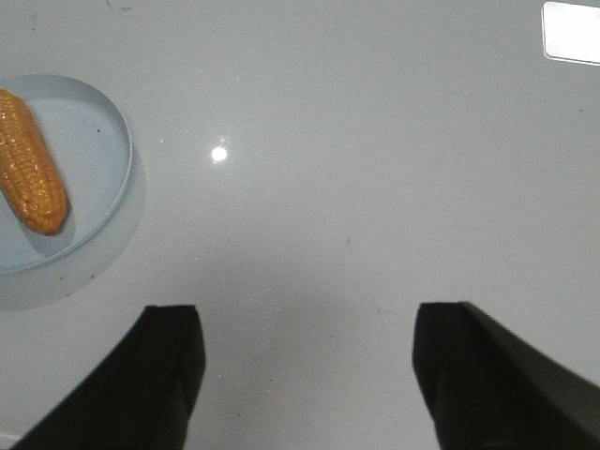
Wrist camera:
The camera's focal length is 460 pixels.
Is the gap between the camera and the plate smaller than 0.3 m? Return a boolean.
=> false
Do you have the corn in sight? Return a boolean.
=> true
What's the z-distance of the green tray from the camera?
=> This image doesn't seem to have a green tray in it.
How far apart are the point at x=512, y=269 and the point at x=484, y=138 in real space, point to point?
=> 0.122 m
